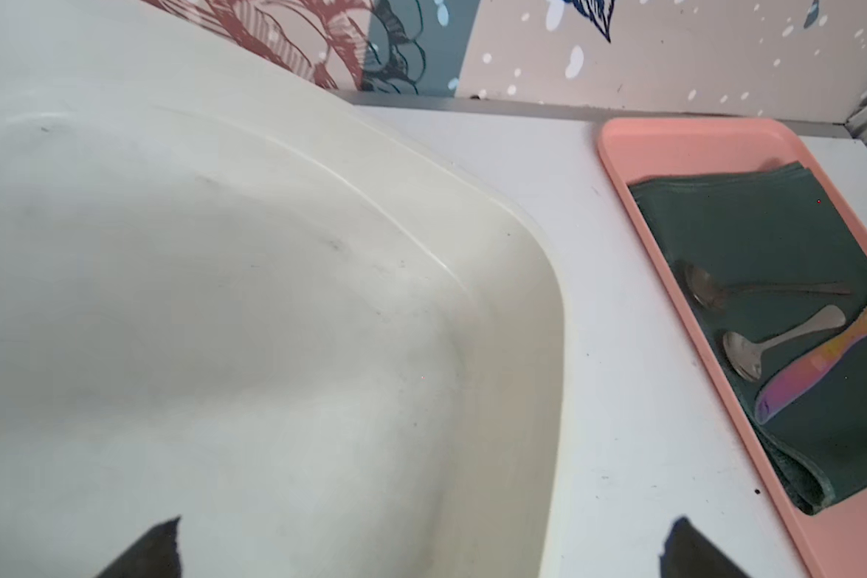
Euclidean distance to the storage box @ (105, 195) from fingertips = 28cm
